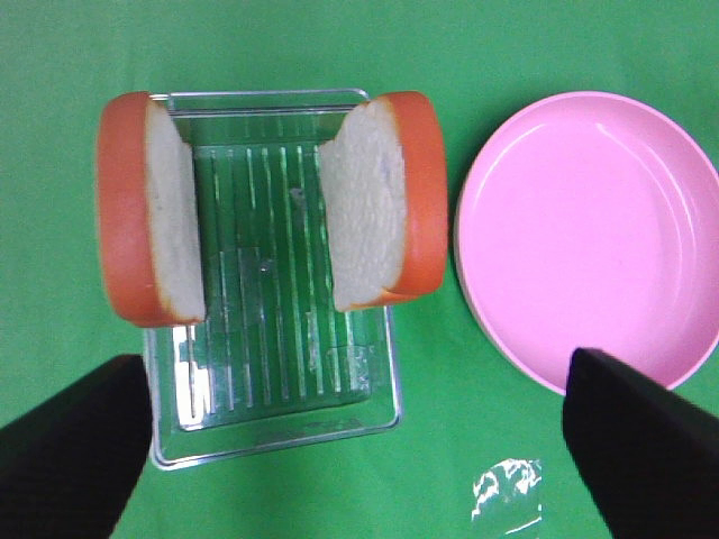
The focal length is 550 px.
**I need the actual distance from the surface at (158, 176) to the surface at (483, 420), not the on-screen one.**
26.3 cm or so.

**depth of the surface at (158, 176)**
Depth: 23.0 cm.

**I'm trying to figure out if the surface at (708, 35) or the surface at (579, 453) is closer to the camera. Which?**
I'd say the surface at (579, 453).

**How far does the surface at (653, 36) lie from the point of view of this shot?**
It's roughly 44.1 cm from the lens.

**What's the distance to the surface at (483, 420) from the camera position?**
Close to 37.2 cm.

